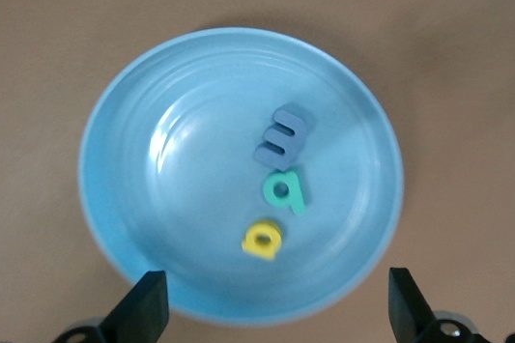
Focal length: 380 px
Gripper-view vertical move to the blue plate at (174,159)	up
lateral gap to the blue plate at (174,159)	7 centimeters to the left
